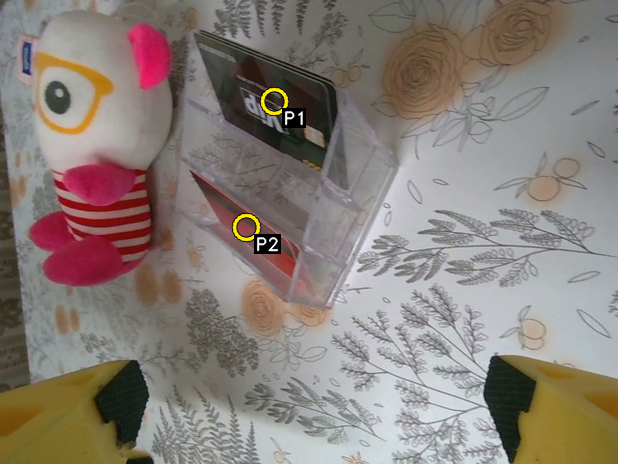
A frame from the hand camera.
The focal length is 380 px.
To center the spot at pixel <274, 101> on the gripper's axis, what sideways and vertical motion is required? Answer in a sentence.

In the wrist camera view, aligning the jaws with the spot at pixel <274, 101> takes a move of 1.7 cm to the left and 5.3 cm up.

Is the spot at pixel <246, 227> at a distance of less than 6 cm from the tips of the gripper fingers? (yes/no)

No.

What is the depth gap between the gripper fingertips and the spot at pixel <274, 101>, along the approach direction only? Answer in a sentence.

Measured along the approach axis, the fingertips are short of the spot at pixel <274, 101> by 10.5 cm.

